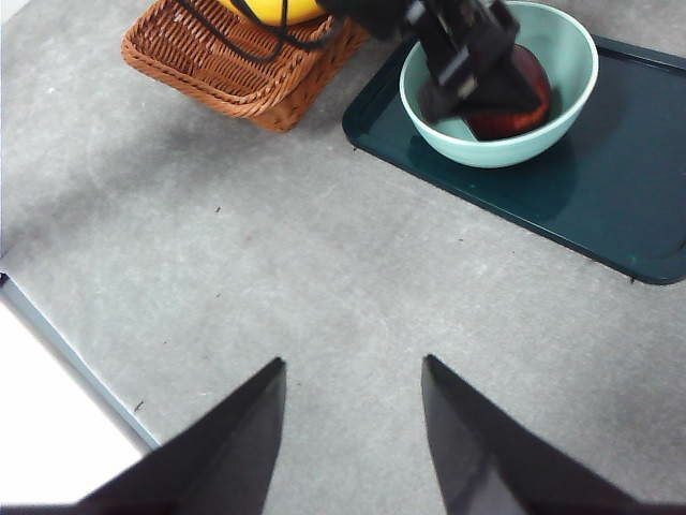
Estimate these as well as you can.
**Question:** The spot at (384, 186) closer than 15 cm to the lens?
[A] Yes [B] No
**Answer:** [B]

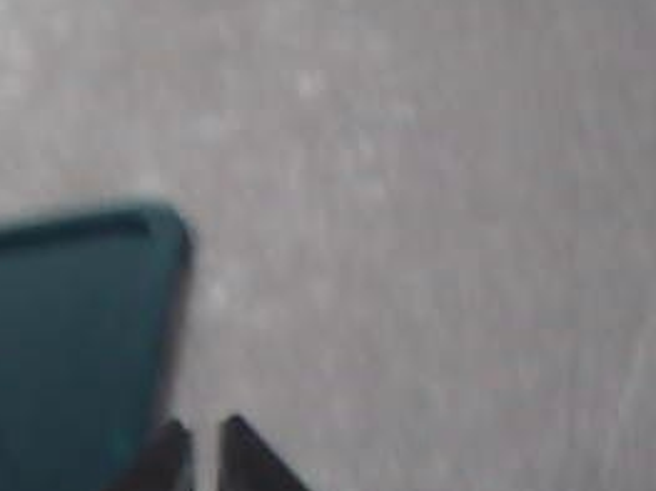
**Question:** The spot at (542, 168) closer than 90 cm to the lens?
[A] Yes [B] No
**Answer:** [A]

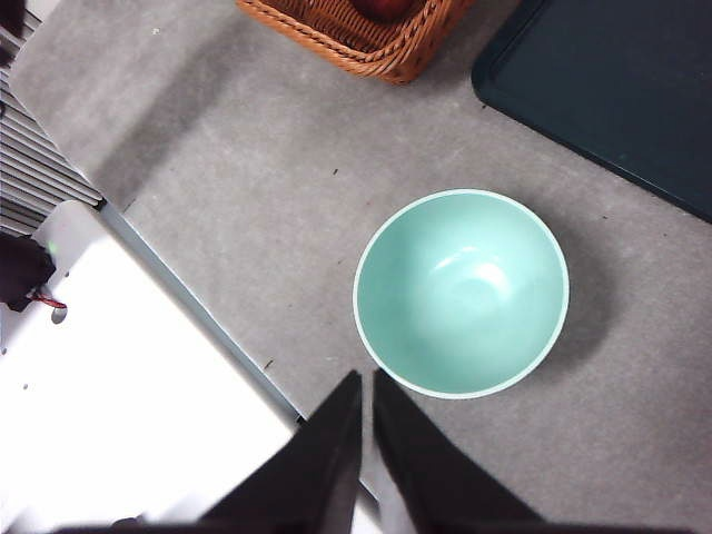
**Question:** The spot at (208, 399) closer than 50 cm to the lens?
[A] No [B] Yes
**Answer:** [B]

